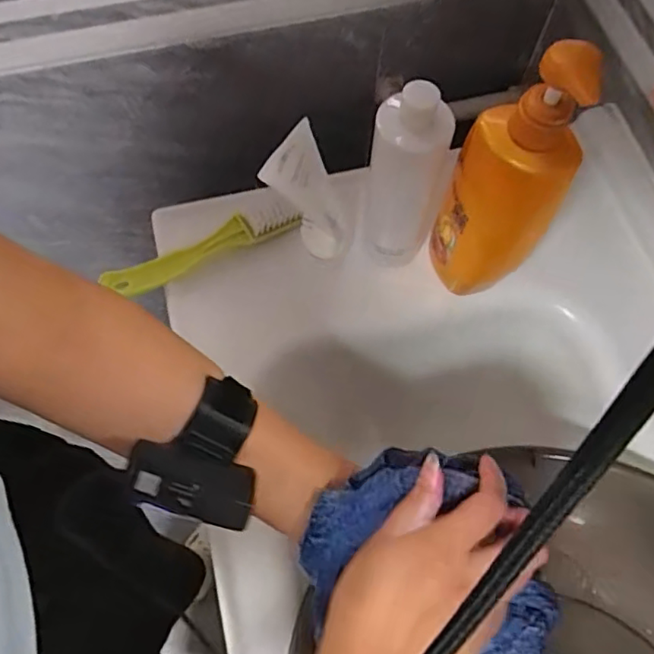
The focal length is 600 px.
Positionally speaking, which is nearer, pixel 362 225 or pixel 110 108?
pixel 362 225

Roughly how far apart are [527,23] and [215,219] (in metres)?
0.460

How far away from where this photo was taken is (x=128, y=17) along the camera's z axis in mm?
600

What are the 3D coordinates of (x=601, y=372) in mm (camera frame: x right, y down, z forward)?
(279, 46, 611)

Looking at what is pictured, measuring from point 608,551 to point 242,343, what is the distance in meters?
0.397

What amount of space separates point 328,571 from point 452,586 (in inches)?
2.84

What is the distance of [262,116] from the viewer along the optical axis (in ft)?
2.513

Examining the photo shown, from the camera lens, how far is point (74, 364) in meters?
0.326

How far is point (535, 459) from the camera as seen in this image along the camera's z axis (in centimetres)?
55.6

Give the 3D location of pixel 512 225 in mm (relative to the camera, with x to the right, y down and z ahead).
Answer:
(151, -83, 486)

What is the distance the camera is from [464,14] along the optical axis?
70.9cm

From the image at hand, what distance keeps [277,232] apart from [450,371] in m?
0.238

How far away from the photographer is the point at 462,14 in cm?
70.8

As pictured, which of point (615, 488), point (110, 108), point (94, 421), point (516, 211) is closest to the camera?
point (94, 421)

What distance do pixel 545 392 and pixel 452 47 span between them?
47.1 cm

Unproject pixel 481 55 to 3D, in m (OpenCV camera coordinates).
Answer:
(0.206, -0.362, 0.787)

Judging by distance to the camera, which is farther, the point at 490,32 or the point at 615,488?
the point at 490,32

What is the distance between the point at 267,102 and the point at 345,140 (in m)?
0.118

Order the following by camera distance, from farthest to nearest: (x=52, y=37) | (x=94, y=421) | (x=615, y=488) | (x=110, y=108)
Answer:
1. (x=110, y=108)
2. (x=52, y=37)
3. (x=615, y=488)
4. (x=94, y=421)

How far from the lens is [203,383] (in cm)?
36.2

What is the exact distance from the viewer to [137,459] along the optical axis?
0.321m

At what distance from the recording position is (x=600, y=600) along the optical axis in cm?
56.5

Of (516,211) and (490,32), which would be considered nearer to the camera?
(516,211)
